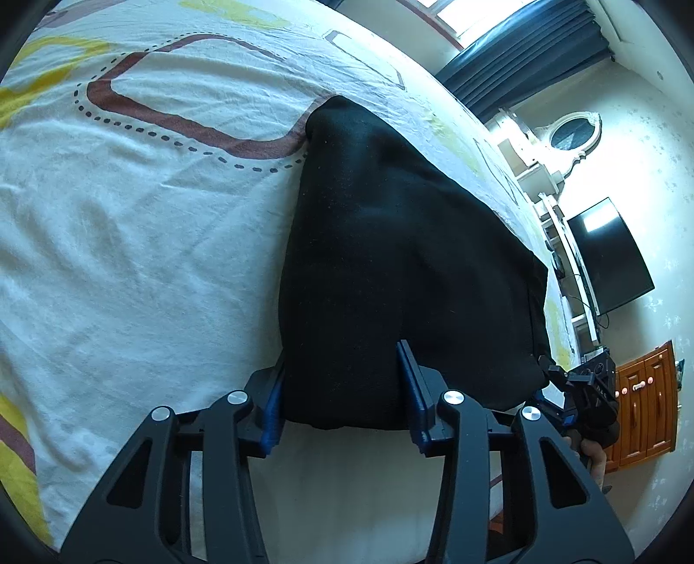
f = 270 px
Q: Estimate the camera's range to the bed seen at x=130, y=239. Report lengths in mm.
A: roughly 93mm
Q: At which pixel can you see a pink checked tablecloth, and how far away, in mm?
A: I can't find the pink checked tablecloth in this picture.
